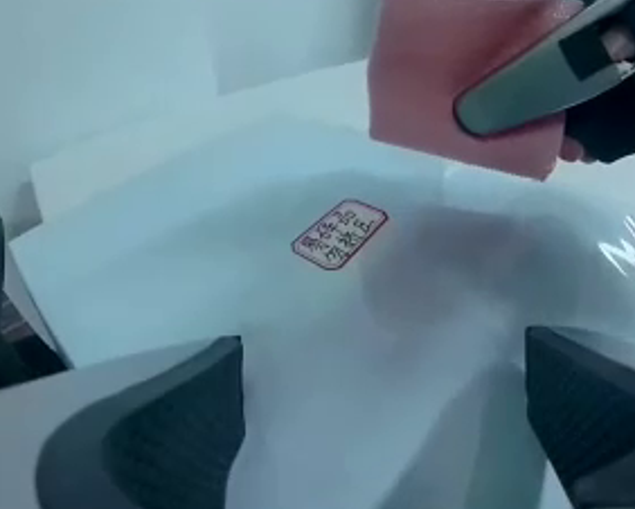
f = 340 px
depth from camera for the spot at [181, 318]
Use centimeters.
About 14.0cm
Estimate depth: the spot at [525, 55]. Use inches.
About 4.0in
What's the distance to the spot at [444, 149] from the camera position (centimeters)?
About 16.3cm
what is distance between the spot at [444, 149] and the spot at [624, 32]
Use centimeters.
About 10.3cm
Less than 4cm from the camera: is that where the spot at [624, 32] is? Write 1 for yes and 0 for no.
0
